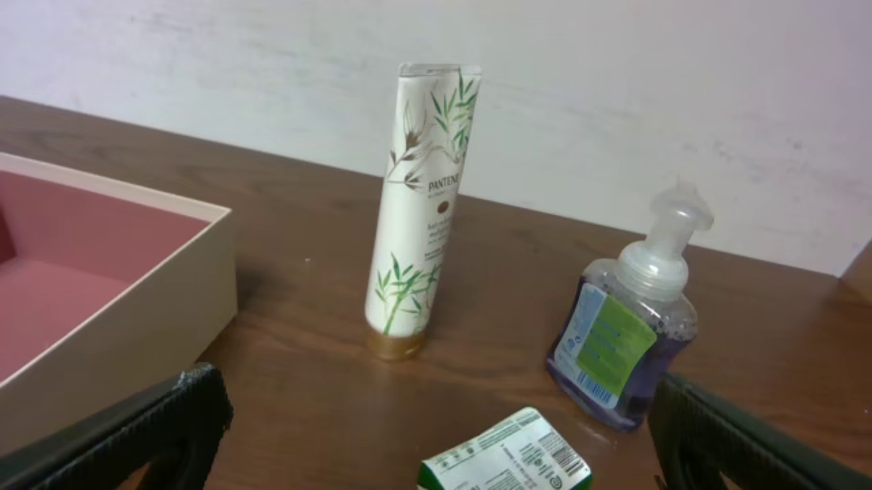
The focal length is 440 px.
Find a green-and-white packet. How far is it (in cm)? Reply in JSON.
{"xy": [519, 458], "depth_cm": 25.0}
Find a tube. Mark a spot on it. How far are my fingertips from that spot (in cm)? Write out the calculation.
Where the fingertips would meet: pixel (430, 405), depth ≈ 9.5 cm
Tube: pixel (438, 90), depth ≈ 25.1 cm
Ahead = object depth − fingertip depth = 25.1 − 9.5 = 15.6 cm
Right of the fingertips ≈ 0.4 cm
Down from the fingertips ≈ -12.2 cm
Straight-line distance = √(ahead² + right² + down²) = √(15.6² + 0.4² + (-12.2)²) = 19.8 cm
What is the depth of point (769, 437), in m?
0.065
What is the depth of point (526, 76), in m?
0.531
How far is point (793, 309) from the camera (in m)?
0.521
